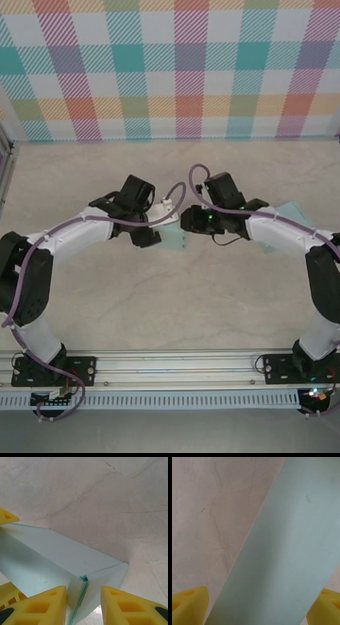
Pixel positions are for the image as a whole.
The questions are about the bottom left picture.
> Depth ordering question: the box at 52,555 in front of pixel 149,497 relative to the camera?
Yes.
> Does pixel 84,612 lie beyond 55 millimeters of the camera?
Yes.
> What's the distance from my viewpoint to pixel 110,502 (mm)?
Approximately 190 millimeters.
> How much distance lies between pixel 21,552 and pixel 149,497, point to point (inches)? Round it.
6 inches or so.
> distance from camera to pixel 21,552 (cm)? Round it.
12 centimeters or so.
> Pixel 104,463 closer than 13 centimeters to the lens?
No.
